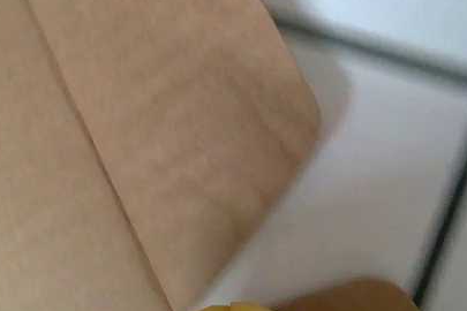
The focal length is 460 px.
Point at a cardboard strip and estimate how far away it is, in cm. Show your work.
Location: (190, 92)
Endpoints: (74, 99), (264, 9)
Size in pixels = sqrt((264 - 74)^2 + (99 - 9)^2) = 210 px
Actual size: about 4.8 cm
Depth = focal length * actual size / size in pixels = 460 * 4.8 / 210 = 10.5 cm
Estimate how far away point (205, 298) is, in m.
0.098
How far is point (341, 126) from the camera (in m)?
0.094
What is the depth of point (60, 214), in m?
0.105
